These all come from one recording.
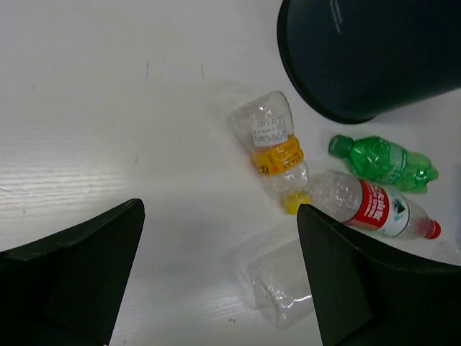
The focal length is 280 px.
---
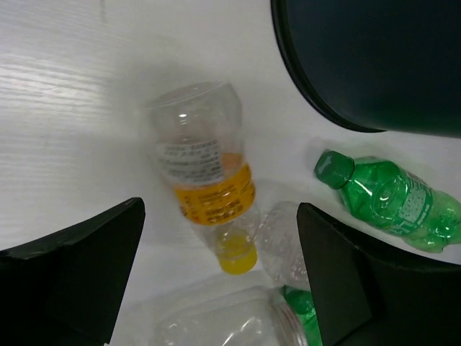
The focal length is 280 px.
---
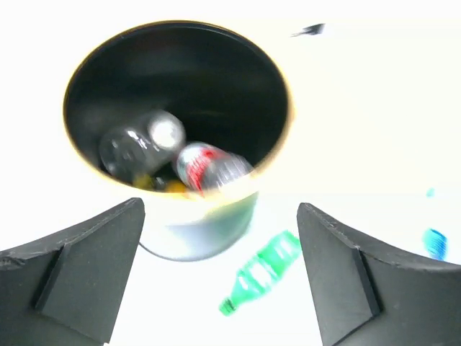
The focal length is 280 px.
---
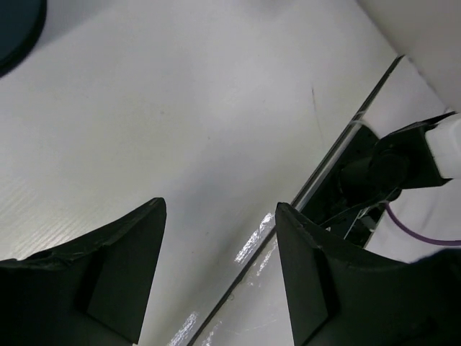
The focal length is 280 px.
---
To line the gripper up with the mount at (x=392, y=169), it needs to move 17.7 cm to the right.
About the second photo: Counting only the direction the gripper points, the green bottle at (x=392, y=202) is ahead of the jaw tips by 5.7 cm.
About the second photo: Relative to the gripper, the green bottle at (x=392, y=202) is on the right.
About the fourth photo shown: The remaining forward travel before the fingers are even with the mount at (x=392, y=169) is 11.3 cm.
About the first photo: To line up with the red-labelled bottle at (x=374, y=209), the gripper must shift right.
